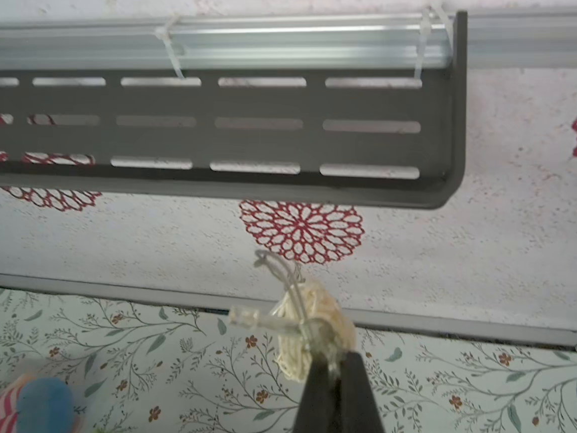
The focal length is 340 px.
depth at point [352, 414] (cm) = 7
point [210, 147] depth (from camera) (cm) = 28
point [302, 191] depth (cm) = 25
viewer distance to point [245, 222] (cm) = 49
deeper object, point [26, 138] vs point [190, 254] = point [190, 254]
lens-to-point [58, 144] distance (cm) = 33
